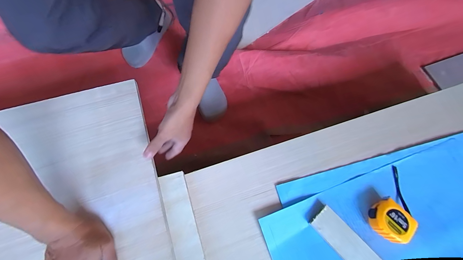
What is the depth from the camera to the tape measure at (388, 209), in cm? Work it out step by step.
Opposite edges: (391, 166), (416, 230)
Actual size across the view ≈ 13.9 cm
Size in the image = sqrt((416 - 391)^2 + (230 - 166)^2) = 69 px
Focal length ≈ 210 px
Distance = focal length * actual size / size in the image = 210 * 13.9 / 69 = 42.3 cm
